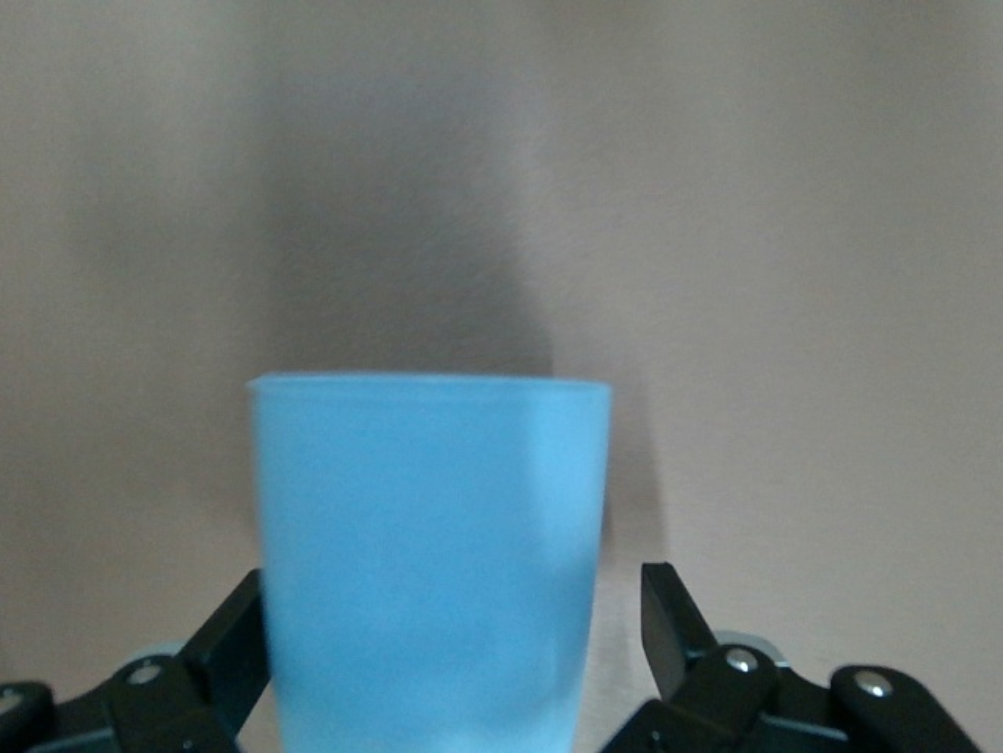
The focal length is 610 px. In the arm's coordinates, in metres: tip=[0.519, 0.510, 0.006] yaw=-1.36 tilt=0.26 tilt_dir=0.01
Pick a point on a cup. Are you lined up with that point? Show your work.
Cup: at (428, 551)
Where the gripper would land: (465, 599)
Gap right in the image: about -0.007 m
Gap up in the image: about 0.020 m
Image right, in the arm's axes = (cos(yaw), sin(yaw)) = (cos(-1.36), sin(-1.36)) = (0.209, -0.978)
Image up, in the arm's axes = (-sin(yaw), cos(yaw)) = (0.978, 0.209)
Move = gap right * image right + gap up * image up = -0.007 * (0.209, -0.978) + 0.020 * (0.978, 0.209) = (0.018, 0.011) m
New position = tip + move = (0.519, 0.510) + (0.018, 0.011) = (0.537, 0.521) m
Distance to move = sqrt(0.018^2 + 0.011^2) = 0.021 m
Lined up (within 0.02 m)? 0.021 >= 0.02, so no
